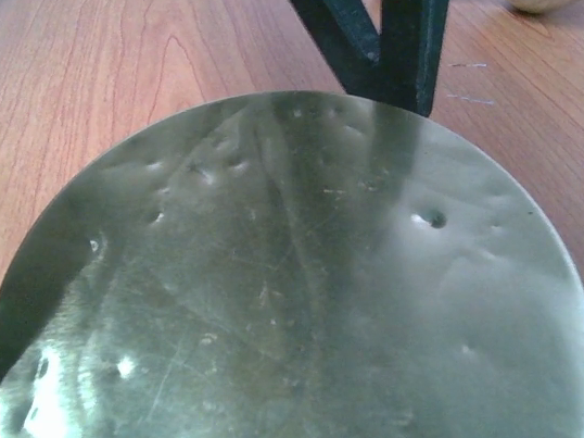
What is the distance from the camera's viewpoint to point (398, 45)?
0.082 meters

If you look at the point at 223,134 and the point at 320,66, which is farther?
the point at 320,66

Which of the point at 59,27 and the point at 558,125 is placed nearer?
the point at 558,125

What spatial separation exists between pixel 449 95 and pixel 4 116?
0.204 metres

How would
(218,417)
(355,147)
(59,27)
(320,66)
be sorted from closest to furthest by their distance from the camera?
(218,417), (355,147), (320,66), (59,27)

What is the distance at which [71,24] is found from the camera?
246mm

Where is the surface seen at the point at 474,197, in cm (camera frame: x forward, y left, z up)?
(6.7, -2.9, 0.3)

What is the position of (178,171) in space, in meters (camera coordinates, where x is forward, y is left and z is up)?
(0.072, 0.019, 0.008)

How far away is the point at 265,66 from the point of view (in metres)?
0.213

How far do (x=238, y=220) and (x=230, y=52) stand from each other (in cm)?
18.3

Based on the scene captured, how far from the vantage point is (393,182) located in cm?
7.0

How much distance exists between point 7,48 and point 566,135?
283 mm

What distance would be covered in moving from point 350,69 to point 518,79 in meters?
0.150

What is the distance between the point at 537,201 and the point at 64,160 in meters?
0.183

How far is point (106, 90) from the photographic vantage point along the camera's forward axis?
201 mm

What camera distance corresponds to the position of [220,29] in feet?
0.784

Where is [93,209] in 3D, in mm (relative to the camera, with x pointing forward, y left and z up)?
(67, 32, 2)

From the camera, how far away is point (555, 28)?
0.238 m

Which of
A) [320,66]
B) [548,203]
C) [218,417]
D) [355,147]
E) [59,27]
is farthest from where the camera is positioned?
[59,27]

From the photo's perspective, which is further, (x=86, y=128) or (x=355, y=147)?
(x=86, y=128)

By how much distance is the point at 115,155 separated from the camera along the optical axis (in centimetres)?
7.4

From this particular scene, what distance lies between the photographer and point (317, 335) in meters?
0.054
